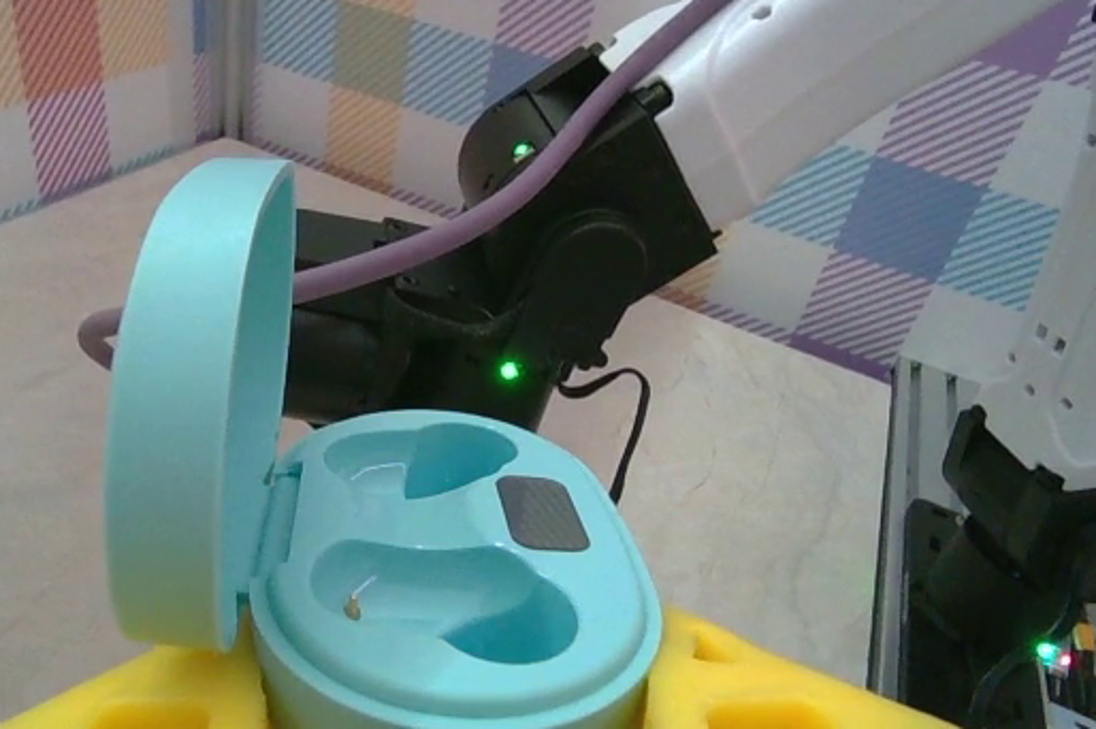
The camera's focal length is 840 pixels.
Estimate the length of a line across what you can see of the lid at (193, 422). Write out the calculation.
Physical size ≈ 3.9 cm
Edges: (171, 642), (221, 160)
Size in the image = √((221 - 171)² + (642 - 160)²) = 485 px
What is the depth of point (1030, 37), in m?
0.61
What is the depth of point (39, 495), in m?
0.46
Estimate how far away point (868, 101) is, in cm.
24.9
